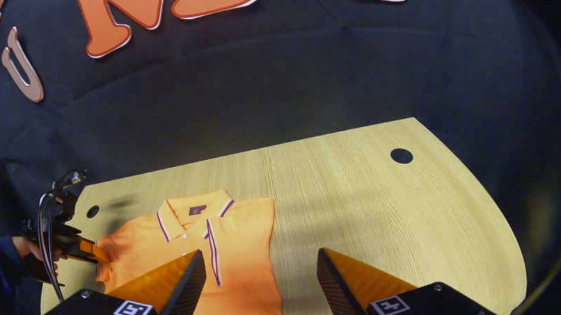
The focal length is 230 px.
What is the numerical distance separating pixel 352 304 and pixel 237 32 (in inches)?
16.76

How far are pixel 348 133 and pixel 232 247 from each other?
0.41 metres

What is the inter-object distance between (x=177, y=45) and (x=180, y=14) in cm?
6.9

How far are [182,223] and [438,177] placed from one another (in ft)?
1.71

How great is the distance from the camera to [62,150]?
44.3 cm

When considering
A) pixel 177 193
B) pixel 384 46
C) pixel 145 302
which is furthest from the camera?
pixel 177 193

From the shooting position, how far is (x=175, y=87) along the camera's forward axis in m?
0.40

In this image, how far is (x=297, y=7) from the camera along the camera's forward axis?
1.001 ft

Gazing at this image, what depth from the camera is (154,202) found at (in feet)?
1.49

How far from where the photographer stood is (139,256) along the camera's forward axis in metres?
0.31

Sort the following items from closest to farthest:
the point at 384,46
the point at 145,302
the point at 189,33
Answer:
the point at 145,302 → the point at 189,33 → the point at 384,46

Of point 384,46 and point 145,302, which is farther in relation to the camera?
point 384,46

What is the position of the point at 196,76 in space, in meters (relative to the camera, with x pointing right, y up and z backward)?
(-0.158, 0.181, -0.384)

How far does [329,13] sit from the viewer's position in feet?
1.04

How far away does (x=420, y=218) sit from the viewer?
12.03 inches

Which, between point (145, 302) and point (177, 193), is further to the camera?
point (177, 193)

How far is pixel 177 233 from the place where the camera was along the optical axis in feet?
1.19

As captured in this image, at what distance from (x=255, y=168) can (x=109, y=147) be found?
411 millimetres

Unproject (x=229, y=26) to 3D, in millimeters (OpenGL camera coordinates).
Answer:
(-81, 261, -318)

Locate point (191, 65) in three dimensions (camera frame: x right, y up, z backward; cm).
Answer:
(-16.3, 20.0, -36.3)

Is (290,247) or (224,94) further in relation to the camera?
(224,94)

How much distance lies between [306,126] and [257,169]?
16.4 centimetres

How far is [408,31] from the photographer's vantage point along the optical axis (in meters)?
0.34
